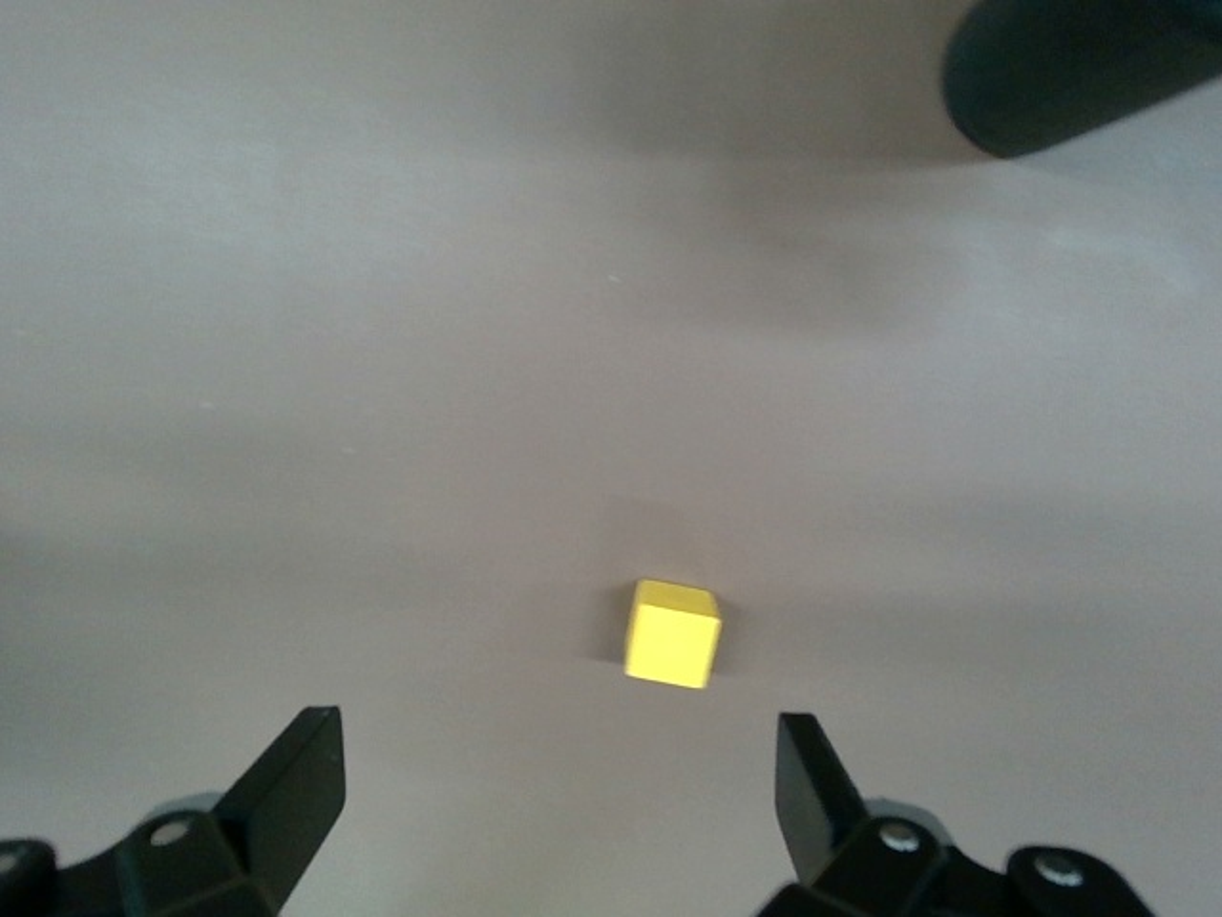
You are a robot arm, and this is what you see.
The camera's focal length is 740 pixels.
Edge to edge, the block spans 5.7 centimeters.
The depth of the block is 46.5 centimeters.
